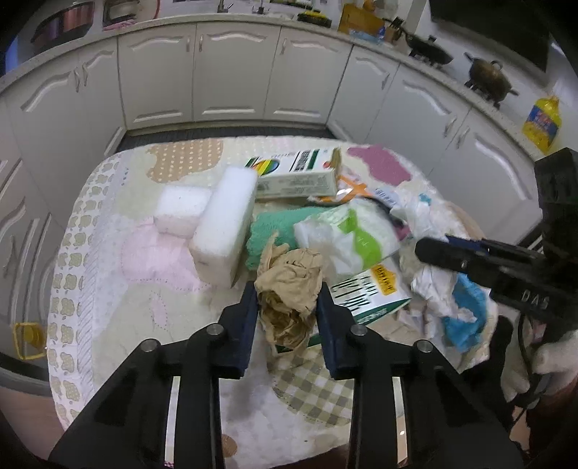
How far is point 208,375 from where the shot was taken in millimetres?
56

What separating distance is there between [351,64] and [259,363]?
1525 mm

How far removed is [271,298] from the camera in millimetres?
110

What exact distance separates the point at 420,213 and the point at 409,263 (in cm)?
4.2

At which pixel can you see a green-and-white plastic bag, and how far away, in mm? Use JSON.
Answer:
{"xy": [347, 235], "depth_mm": 148}

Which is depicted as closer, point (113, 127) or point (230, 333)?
point (230, 333)

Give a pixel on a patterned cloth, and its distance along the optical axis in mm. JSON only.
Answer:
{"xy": [108, 289], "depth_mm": 149}

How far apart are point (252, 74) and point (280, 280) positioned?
1354 millimetres

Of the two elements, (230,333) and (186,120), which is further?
(186,120)

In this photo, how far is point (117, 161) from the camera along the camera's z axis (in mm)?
243

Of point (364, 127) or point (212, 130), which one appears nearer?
point (364, 127)

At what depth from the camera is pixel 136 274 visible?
0.166m

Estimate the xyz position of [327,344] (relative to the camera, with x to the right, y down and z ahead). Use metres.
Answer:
(0.016, 0.043, 0.080)

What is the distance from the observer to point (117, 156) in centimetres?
24.9

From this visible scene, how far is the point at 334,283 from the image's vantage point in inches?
5.58

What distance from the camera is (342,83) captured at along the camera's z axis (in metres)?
1.172

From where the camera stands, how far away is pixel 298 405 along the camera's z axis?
13.0 cm

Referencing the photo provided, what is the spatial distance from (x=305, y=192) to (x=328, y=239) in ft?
0.268

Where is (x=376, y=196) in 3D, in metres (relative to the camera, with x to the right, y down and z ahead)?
(0.089, -0.040, 0.206)

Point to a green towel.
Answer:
(269,230)
